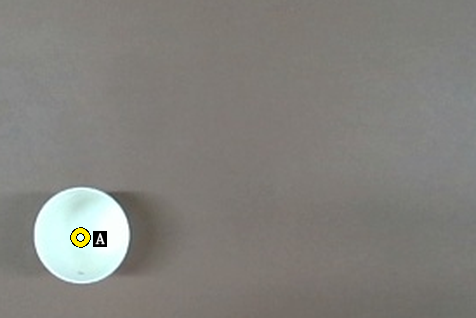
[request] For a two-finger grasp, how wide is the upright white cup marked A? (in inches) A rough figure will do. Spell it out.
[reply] Three inches.
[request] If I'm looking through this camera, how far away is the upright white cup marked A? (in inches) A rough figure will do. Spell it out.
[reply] Twenty-two inches.
